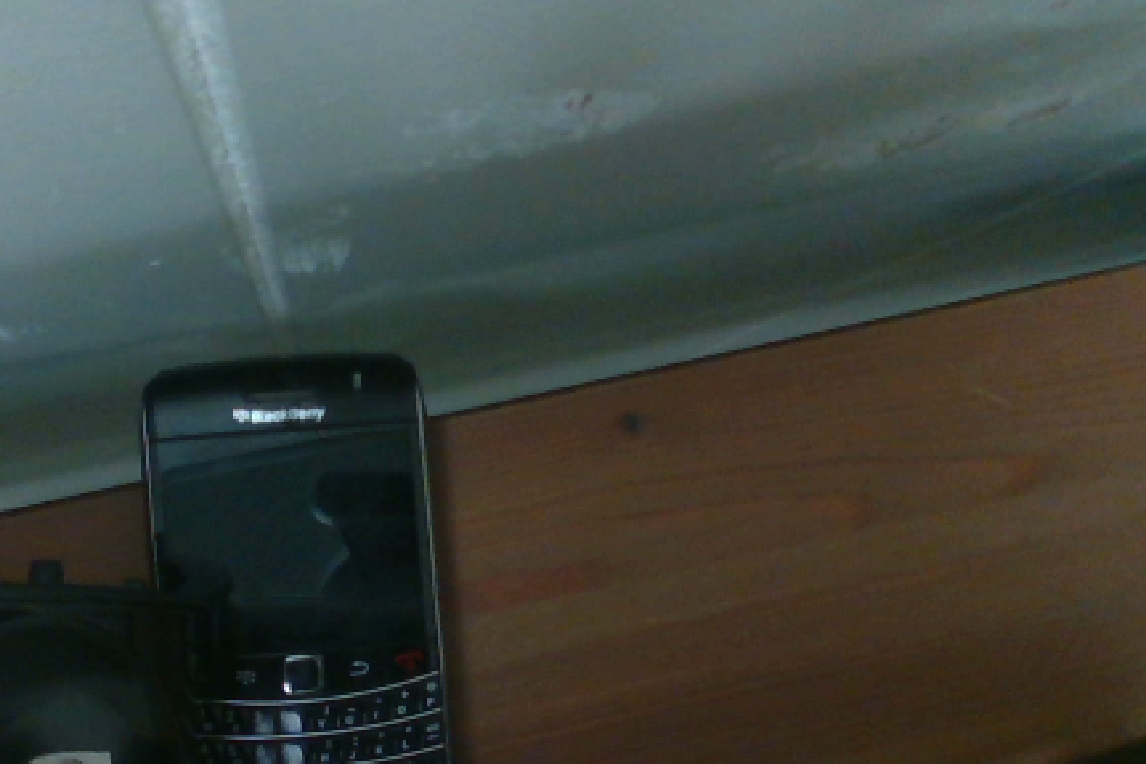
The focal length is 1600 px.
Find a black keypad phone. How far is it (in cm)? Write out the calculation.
Position in the image: (298, 614)
Endpoints: (212, 620), (437, 600)
Span in pixels = sqrt((437 - 212)^2 + (620 - 600)^2) = 226 px
Actual span: about 4.7 cm
Depth = focal length * actual span / span in pixels = 1600 * 4.7 / 226 = 33.3 cm
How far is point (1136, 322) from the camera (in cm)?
35.7
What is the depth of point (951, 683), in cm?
35.2
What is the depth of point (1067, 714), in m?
0.35
